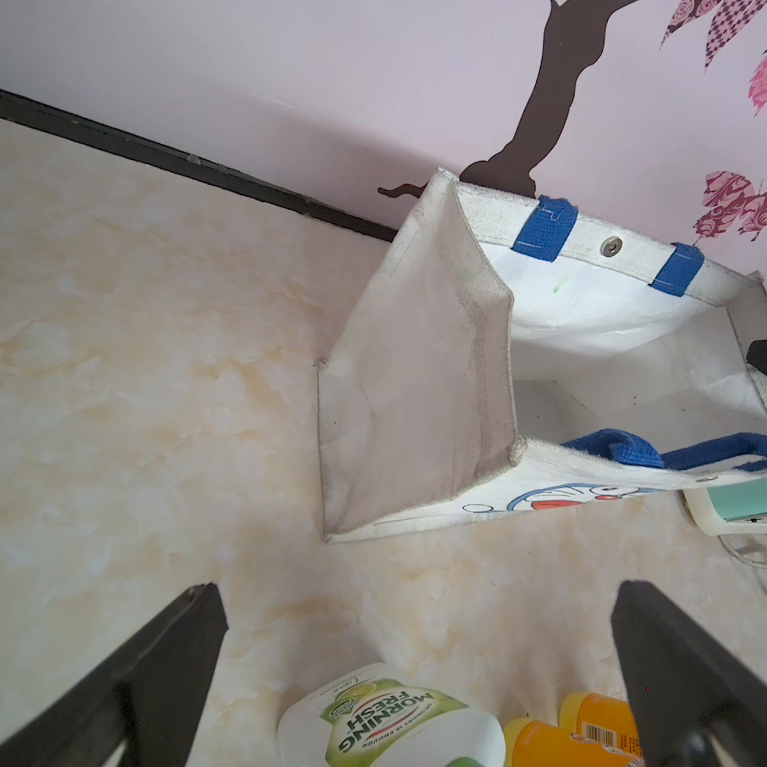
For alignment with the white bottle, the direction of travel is left.
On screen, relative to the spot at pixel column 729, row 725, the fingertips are higher.
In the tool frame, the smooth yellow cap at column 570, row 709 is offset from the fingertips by 5.5 in to the right, 13.4 in down and 5.9 in forward.
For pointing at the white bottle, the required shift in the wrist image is down.
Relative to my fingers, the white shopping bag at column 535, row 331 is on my right.
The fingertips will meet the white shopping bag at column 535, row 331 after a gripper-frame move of 4.1 in to the right, 2.0 in down and 10.9 in forward.
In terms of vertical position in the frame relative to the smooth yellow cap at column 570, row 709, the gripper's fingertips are further up.
